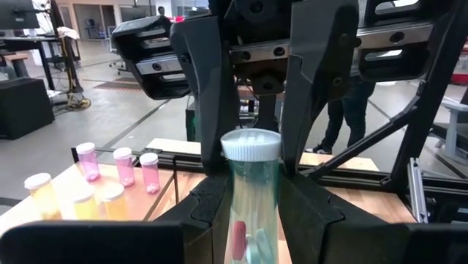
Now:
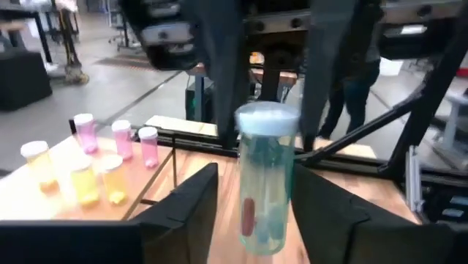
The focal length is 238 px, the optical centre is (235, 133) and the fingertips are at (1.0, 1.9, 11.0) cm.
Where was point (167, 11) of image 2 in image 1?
[160, 44]
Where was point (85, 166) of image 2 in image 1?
[88, 196]
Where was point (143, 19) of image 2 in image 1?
[137, 53]
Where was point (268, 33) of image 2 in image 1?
[253, 61]
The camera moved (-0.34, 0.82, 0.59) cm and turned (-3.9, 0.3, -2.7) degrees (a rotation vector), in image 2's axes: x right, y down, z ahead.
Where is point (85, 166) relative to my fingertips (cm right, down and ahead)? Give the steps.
Match in image 1: (88, 196)
Lens distortion: small
With the camera's turn undone = (88, 196) rotated by (3.9, -0.3, 2.7) degrees = (86, 172)
Disparity in y = 172 − 166 = 6 px, too small to triangulate
Depth ≈ 27.7 cm
Right of the camera ≈ -17.6 cm
Down from the camera ≈ 3.9 cm
Offset = (right, down, depth) − fingertips = (-17.6, 3.9, 27.7) − (1.0, 1.9, 11.0) = (-18.6, 2.0, 16.7) cm
Would closing now pinch that exact spot? no
